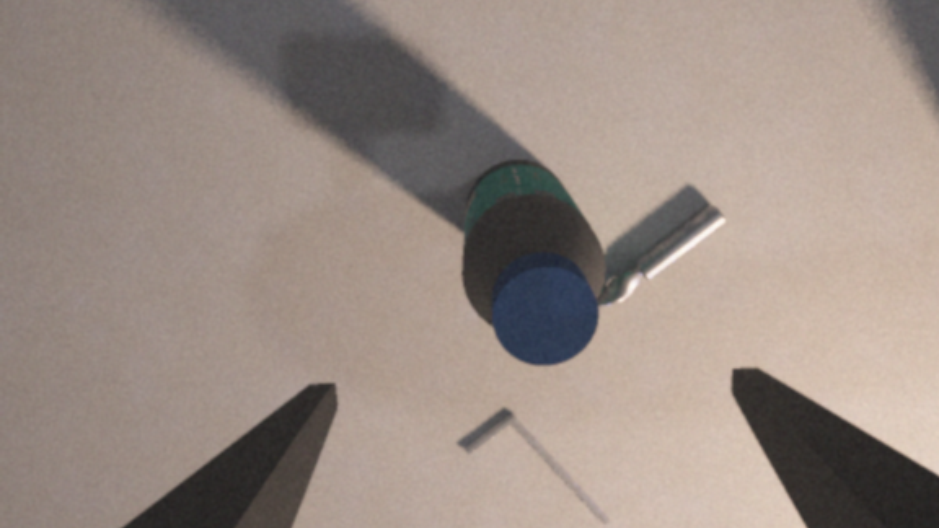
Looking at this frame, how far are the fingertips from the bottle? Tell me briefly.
roughly 0.054 m
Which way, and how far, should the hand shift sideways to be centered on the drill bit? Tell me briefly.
I'd say 0.068 m to the right.
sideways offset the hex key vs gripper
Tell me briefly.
For the hex key: 0.013 m to the right.
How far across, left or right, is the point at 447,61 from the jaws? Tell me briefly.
0.031 m to the left, more or less.
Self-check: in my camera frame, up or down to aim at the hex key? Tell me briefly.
I'd say down.
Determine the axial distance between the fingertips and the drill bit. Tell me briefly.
0.163 m ahead.
